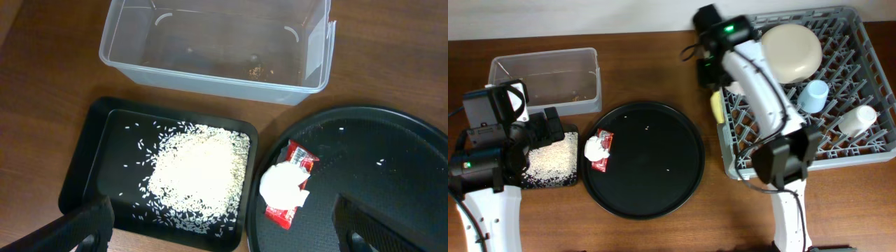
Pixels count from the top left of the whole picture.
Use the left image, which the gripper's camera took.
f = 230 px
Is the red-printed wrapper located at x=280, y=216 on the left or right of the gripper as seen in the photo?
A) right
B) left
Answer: A) right
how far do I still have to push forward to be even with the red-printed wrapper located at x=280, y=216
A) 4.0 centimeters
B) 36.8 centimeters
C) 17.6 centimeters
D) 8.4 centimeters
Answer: C) 17.6 centimeters
